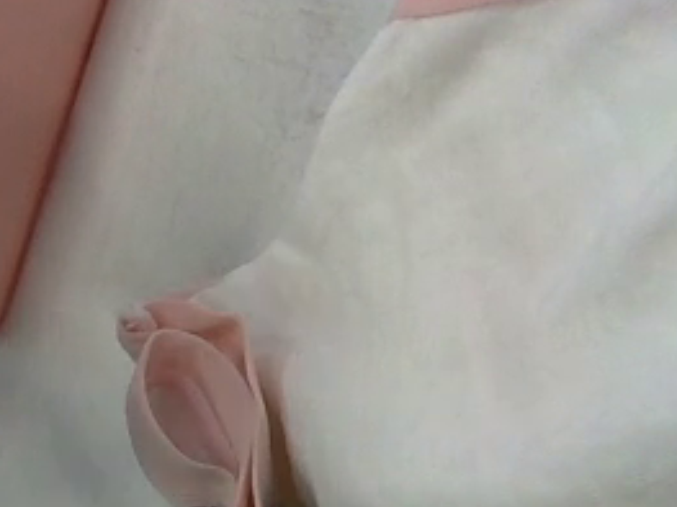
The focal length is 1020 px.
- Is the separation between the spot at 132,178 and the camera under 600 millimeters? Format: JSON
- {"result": true}
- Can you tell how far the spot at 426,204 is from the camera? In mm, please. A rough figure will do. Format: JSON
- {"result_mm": 132}
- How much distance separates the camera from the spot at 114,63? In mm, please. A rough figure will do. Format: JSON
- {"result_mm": 289}
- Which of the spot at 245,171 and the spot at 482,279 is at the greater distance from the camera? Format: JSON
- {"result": "spot at 245,171"}
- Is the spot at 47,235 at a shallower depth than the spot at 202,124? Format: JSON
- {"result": false}
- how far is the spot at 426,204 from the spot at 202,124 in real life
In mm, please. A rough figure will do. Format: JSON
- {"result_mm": 110}
